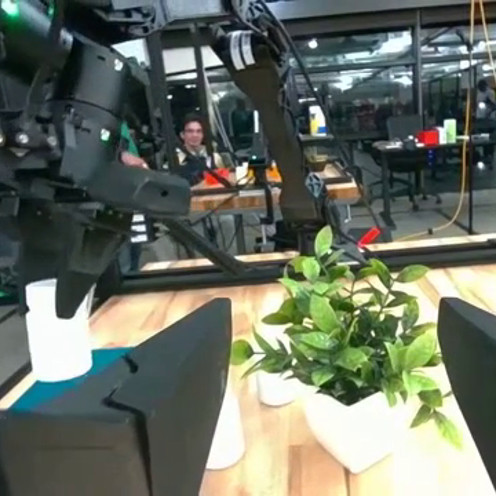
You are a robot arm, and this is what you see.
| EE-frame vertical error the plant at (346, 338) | 109 millimeters down |
